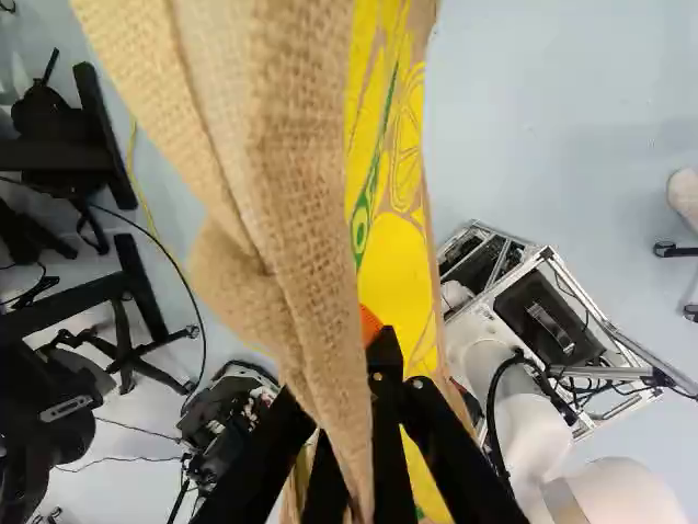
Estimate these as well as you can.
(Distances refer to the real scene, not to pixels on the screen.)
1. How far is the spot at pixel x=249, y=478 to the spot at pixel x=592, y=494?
42.5 cm
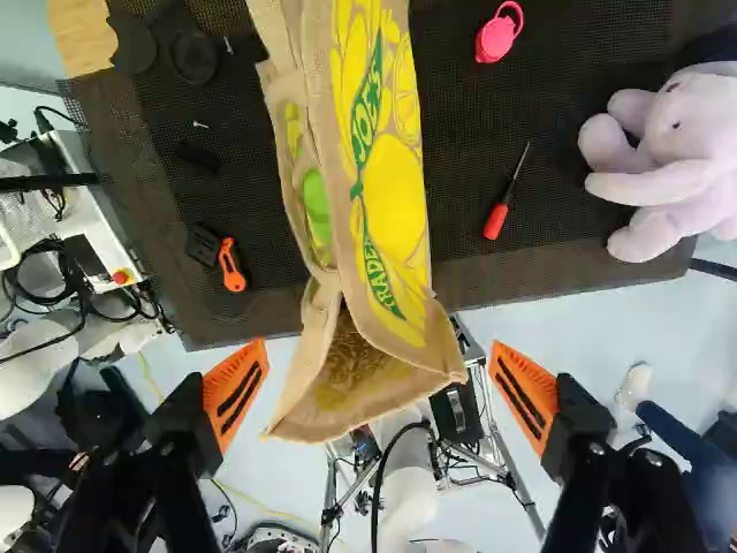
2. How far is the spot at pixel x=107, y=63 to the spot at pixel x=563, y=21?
69.4 cm
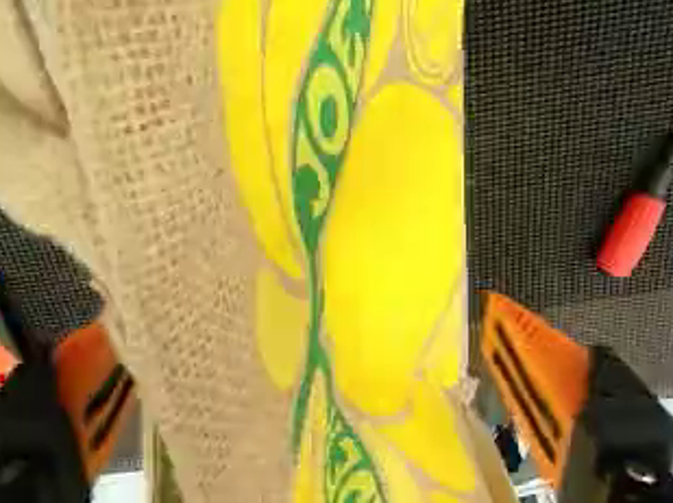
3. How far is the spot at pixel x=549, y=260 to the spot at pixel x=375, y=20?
29.2 cm
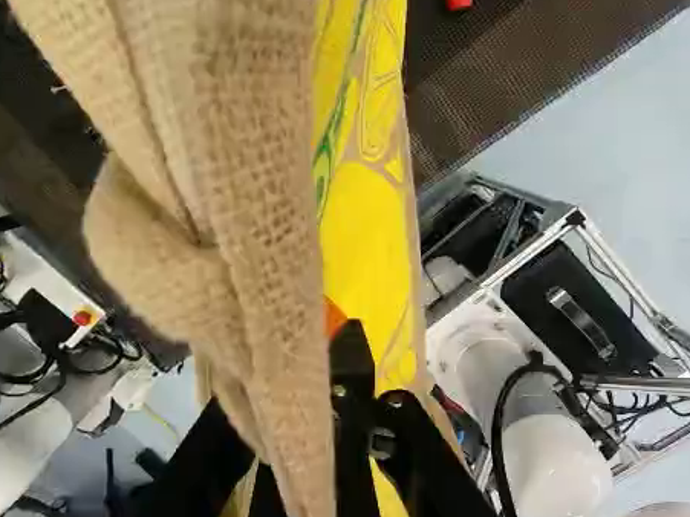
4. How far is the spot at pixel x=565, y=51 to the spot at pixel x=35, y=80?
69.1 cm
